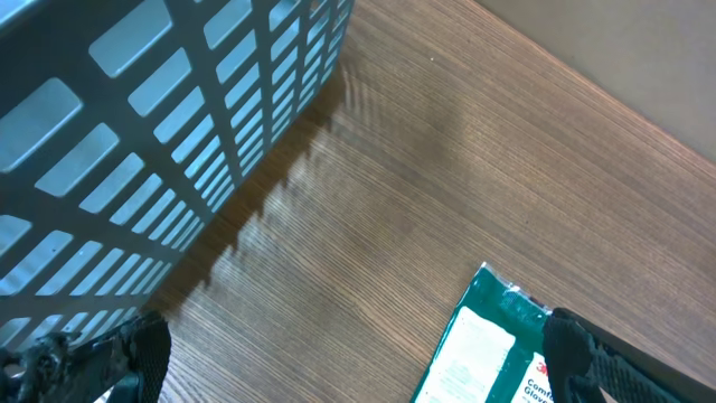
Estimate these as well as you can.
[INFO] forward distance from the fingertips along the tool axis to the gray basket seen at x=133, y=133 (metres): 0.055
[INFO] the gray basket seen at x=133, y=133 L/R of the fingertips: left
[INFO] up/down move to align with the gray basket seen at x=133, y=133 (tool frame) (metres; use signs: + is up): 0.038
